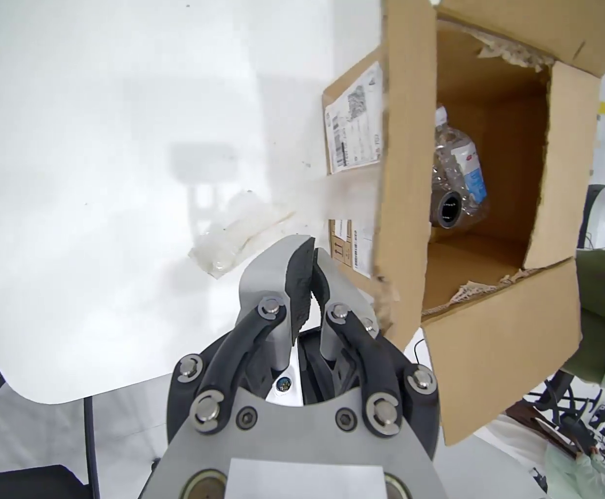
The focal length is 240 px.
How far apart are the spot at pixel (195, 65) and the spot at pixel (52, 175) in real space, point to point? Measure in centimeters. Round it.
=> about 18 cm
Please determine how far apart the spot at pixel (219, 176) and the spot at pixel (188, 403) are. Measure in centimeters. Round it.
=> about 25 cm
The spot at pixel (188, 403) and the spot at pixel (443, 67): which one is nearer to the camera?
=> the spot at pixel (188, 403)
